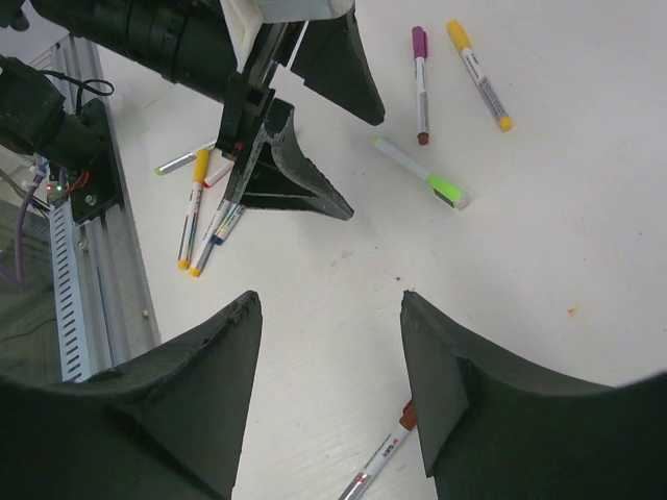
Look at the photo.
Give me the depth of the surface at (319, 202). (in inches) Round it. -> 10
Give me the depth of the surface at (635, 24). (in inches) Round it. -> 14
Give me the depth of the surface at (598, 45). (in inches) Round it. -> 14
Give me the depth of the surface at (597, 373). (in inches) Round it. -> 11
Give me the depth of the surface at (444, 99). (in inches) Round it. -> 15
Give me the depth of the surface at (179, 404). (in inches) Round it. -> 3
